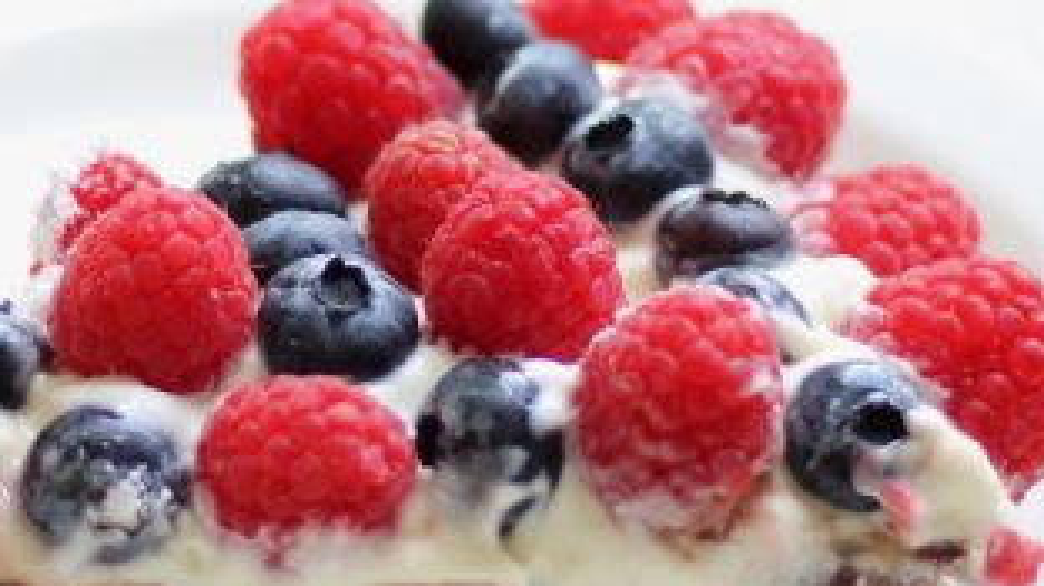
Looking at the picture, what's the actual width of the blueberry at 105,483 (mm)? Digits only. 14
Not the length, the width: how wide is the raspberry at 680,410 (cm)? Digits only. 1.7
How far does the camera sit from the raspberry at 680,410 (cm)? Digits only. 39.4
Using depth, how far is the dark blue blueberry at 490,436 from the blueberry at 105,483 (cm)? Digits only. 3.3
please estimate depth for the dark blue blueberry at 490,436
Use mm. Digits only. 399
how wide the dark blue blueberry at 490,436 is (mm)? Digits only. 14
